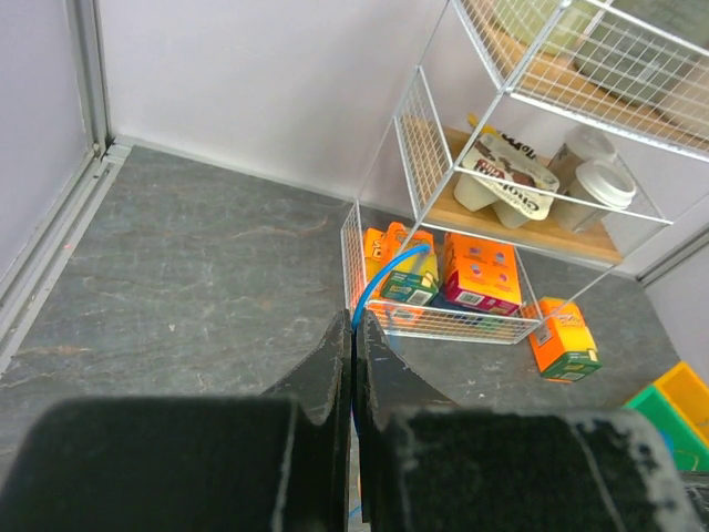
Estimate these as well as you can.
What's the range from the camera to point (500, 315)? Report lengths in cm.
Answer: around 66 centimeters
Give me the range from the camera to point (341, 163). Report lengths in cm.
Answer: around 78 centimeters
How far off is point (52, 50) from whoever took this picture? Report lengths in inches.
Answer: around 22 inches
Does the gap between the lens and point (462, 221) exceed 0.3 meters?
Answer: yes
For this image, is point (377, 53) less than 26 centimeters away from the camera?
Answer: no
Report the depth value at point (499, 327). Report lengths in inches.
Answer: around 28 inches
